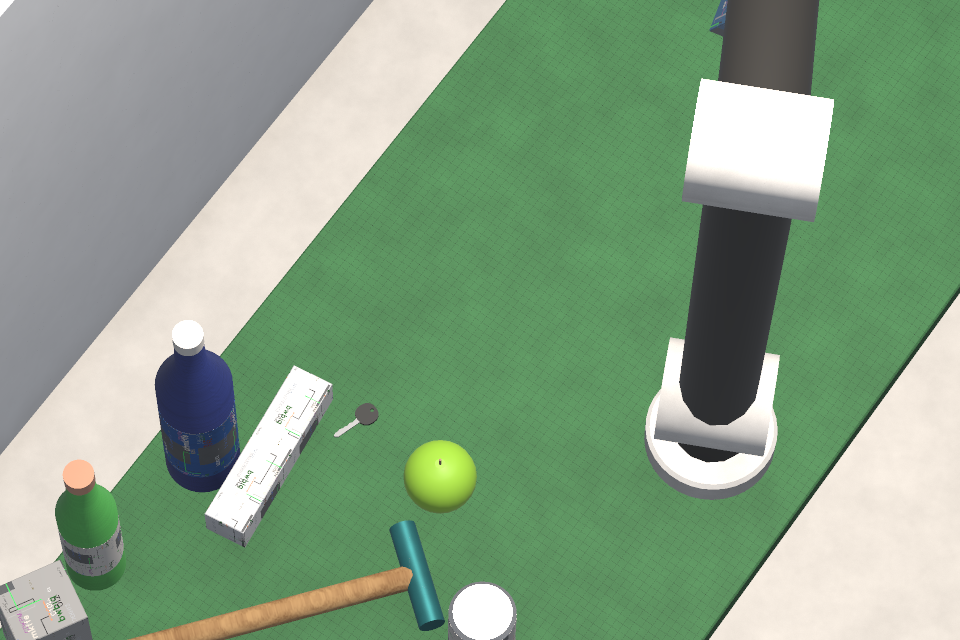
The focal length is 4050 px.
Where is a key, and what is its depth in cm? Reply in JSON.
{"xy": [361, 418], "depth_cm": 412.5}
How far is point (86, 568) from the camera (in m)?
3.99
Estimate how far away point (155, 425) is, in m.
4.78
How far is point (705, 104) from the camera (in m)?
3.29
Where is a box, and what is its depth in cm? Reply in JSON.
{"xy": [269, 456], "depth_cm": 406.6}
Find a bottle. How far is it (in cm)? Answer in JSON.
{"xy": [89, 529], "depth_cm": 391.1}
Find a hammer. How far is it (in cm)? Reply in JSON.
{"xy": [330, 597], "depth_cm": 402.0}
